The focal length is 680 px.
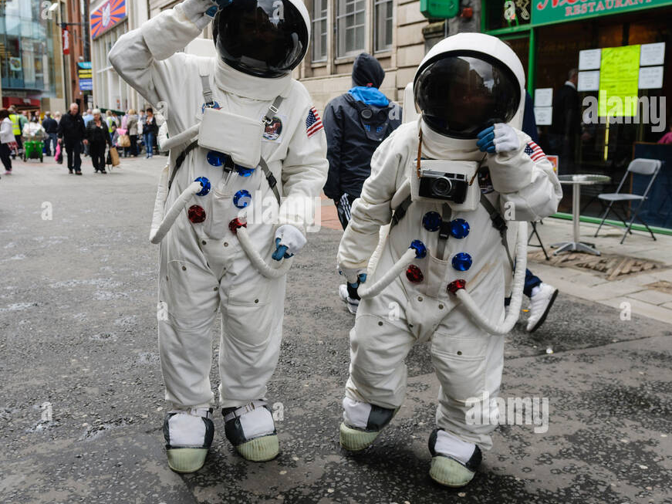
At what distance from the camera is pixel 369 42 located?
43.0 feet

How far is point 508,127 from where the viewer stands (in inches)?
92.2

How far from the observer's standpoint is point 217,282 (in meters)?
2.75

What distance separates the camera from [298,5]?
260cm

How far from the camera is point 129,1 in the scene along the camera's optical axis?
28813mm

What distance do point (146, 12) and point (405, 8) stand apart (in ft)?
59.0

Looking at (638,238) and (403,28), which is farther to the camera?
(403,28)

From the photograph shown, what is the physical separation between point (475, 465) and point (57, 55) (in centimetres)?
7463

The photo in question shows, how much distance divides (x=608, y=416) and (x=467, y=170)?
1.67 m

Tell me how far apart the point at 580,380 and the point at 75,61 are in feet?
270

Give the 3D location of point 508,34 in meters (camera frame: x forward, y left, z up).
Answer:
(10.06, -2.48, 3.15)

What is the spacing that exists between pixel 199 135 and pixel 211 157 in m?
0.10

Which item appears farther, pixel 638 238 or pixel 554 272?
pixel 638 238

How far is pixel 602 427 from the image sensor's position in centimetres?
331

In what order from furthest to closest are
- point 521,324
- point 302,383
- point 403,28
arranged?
point 403,28 > point 521,324 > point 302,383

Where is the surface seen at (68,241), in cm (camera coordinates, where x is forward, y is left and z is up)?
(780, 317, 13)

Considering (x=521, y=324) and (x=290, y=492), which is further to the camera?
(x=521, y=324)

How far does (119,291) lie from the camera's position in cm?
559

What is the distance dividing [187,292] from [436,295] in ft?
3.20

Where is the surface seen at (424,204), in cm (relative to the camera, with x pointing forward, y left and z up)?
(269, -34, 19)

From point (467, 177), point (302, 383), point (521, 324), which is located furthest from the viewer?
point (521, 324)

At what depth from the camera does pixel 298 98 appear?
282 centimetres

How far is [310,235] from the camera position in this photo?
8.12 meters
